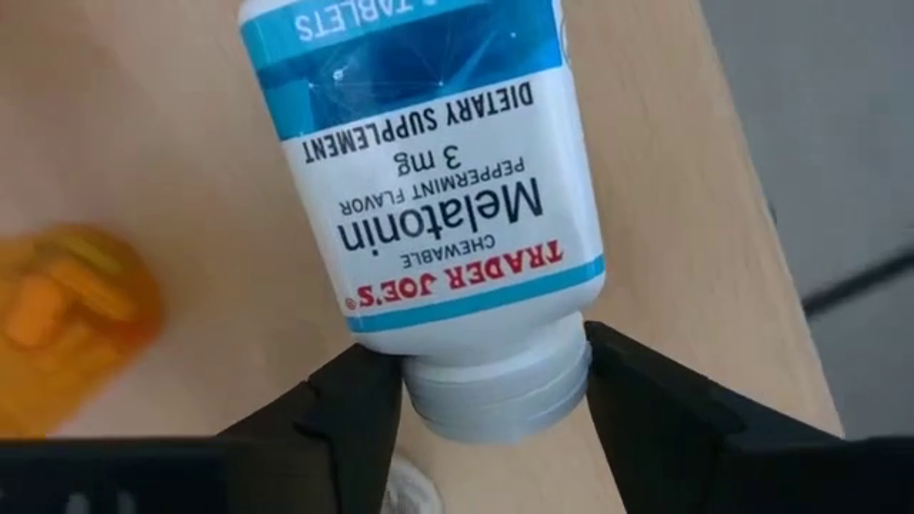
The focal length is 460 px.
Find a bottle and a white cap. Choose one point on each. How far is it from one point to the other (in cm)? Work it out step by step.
Bottle: at (417, 86), depth ≈ 6.6 cm
White cap: at (493, 401), depth ≈ 8.5 cm
Difference across the image ≈ 5.3 cm
Depth difference = 8.5 - 6.6 = 1.9 cm
Straight-line distance = √(difference across the image² + depth difference²) = √(5.3² + 1.9²) = 5.6 cm
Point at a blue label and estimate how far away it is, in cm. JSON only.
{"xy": [439, 49], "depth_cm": 6.5}
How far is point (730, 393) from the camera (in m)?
0.069
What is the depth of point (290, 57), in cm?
6.6
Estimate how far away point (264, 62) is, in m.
0.068
